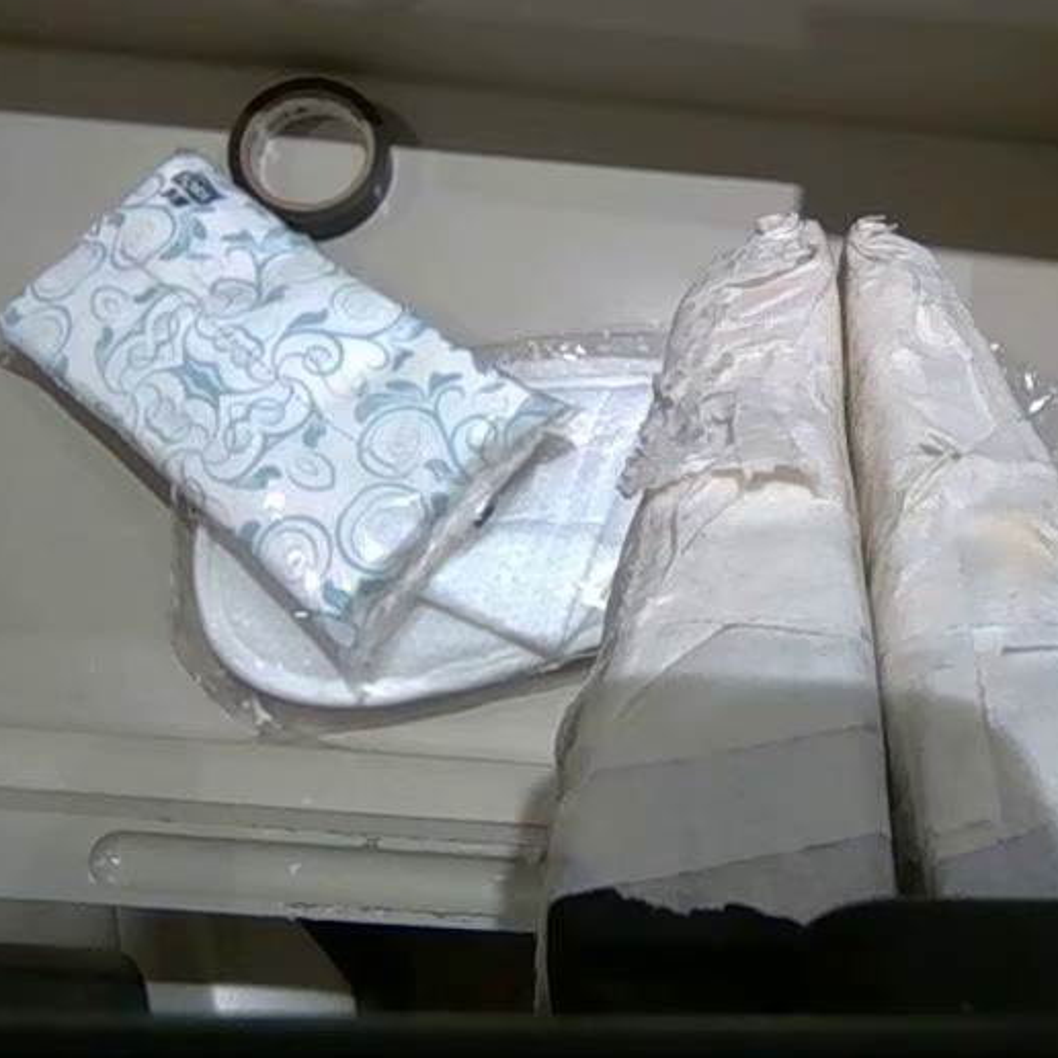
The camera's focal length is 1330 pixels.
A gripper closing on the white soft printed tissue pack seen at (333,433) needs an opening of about 9.5 cm.
